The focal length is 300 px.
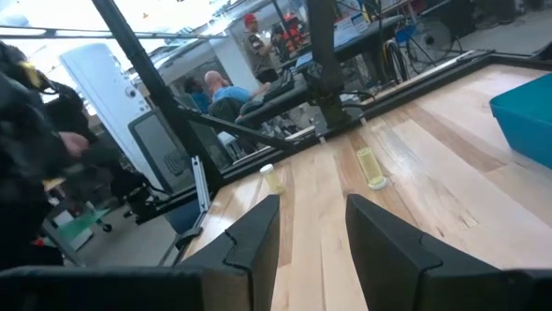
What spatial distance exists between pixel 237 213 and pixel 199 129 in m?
0.312

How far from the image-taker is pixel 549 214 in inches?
10.79

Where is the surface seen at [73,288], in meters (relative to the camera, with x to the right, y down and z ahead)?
(-0.024, 0.016, 0.037)

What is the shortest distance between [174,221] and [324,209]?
1.832 feet

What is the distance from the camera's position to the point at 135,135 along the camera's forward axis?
2.078 meters

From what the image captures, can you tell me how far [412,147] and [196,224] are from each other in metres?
0.472

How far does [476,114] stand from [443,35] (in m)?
4.281

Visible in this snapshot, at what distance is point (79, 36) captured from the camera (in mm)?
3631

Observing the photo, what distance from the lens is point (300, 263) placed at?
0.394 metres

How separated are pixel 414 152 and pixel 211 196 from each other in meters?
0.537

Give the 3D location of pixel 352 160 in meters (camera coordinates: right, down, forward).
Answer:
(0.148, 0.010, 0.583)

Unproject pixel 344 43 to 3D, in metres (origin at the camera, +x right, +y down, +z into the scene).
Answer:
(0.278, -0.451, 1.208)

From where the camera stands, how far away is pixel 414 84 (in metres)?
0.763

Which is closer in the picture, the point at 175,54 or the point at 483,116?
the point at 483,116

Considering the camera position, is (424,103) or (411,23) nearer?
(424,103)

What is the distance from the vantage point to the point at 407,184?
1.404 feet

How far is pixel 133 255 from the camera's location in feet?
9.629

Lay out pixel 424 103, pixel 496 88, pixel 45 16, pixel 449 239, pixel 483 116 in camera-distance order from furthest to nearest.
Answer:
pixel 45 16 > pixel 424 103 > pixel 496 88 > pixel 483 116 > pixel 449 239

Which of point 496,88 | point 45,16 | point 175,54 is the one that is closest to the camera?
point 496,88

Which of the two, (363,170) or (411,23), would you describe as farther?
(411,23)

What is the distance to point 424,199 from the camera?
1.249ft

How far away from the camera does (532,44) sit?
2.958 metres

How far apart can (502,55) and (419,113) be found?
24.4 cm
